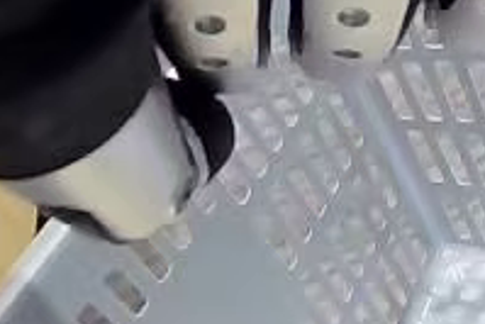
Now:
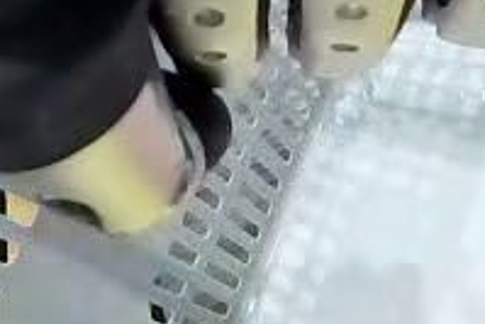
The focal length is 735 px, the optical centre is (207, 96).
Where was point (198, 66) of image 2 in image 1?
on the gripper
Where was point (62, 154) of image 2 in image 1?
on the gripper
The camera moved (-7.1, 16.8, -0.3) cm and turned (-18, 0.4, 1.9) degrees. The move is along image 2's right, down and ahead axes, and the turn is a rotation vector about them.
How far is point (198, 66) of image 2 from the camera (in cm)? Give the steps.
In image 1: it moves with the camera, so can't triangulate
Depth by eye: about 11.3 cm
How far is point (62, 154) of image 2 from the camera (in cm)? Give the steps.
In image 1: it moves with the camera, so can't triangulate
Depth by eye: about 8.7 cm
